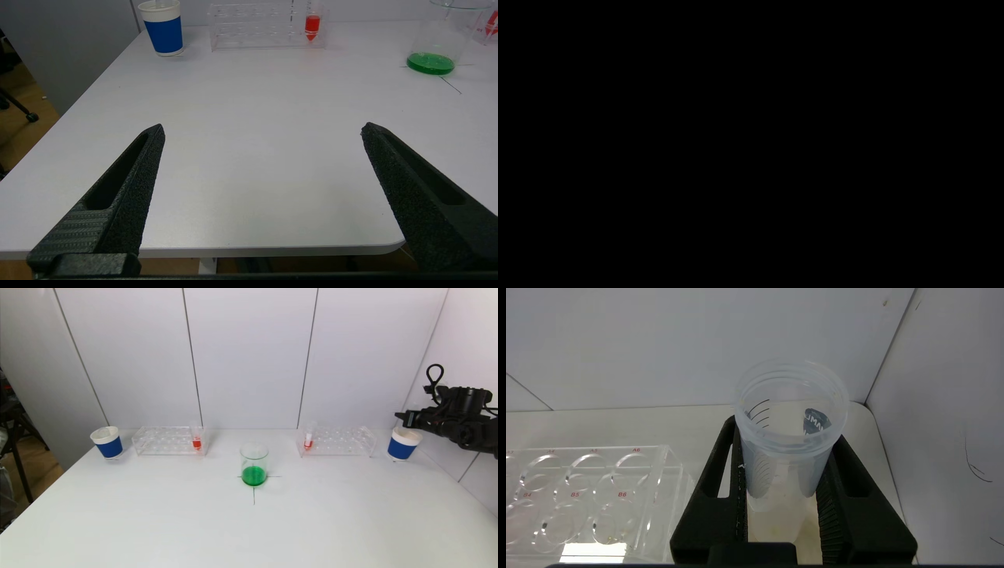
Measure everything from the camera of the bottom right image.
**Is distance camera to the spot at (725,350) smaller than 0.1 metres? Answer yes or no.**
No

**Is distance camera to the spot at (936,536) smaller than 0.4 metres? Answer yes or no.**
Yes

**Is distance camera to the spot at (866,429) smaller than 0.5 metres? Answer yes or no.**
Yes

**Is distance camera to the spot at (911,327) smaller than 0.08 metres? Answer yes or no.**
No

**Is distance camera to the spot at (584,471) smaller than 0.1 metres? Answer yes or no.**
No

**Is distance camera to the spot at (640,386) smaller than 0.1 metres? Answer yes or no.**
No

